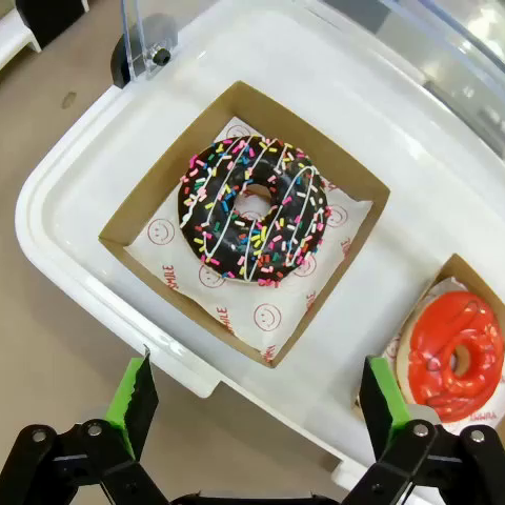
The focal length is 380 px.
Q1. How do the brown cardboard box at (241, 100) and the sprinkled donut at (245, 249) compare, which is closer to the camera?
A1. The sprinkled donut

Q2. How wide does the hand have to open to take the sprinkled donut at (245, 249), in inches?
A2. 3.5 inches

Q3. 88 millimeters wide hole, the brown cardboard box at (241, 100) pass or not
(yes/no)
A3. No

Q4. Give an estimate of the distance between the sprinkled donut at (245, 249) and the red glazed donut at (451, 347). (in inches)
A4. 6.0 inches

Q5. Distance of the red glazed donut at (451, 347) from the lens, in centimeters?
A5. 22.6 centimeters

